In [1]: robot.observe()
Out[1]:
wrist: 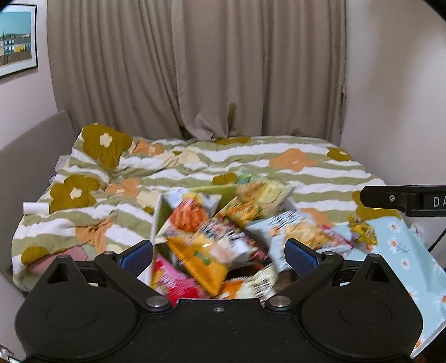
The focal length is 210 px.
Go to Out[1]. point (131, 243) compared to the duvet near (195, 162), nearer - Point (131, 243).
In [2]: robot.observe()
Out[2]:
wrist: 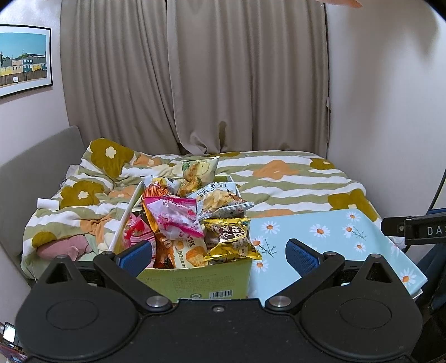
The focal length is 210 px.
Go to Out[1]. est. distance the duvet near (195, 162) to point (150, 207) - 38.0 cm.
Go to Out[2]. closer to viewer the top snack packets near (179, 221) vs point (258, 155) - The top snack packets near (179, 221).
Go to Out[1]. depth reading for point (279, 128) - 146.0 cm.
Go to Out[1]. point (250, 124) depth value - 139.6 cm.
